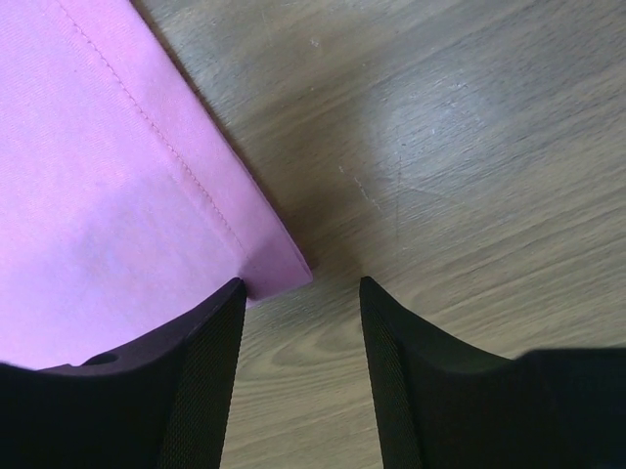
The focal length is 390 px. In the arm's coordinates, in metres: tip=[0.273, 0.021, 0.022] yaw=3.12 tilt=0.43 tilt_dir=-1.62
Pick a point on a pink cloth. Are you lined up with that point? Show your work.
Pink cloth: pixel (133, 212)
Where the gripper would land: (301, 283)
Error right in the image ~ -0.058 m
Error up in the image ~ 0.032 m
Image right, in the arm's axes = (cos(yaw), sin(yaw)) = (cos(3.12), sin(3.12)) = (-1.000, 0.022)
Image up, in the arm's axes = (-sin(yaw), cos(yaw)) = (-0.022, -1.000)
Move = error right * image right + error up * image up = -0.058 * (-1.000, 0.022) + 0.032 * (-0.022, -1.000) = (0.057, -0.033) m
New position = tip + move = (0.273, 0.021) + (0.057, -0.033) = (0.330, -0.012) m
Length of the move = sqrt(0.057**2 + (-0.033)**2) = 0.066 m
Lined up (within 0.02 m)? 0.066 >= 0.02, so no
